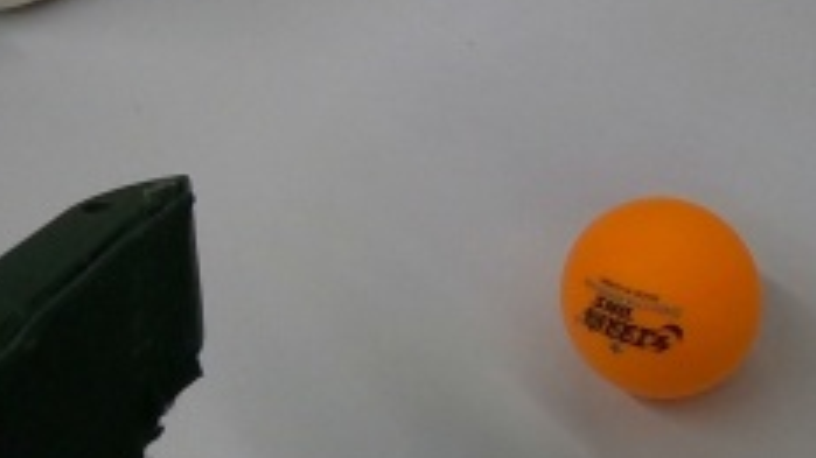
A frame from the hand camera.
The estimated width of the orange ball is 4 cm.
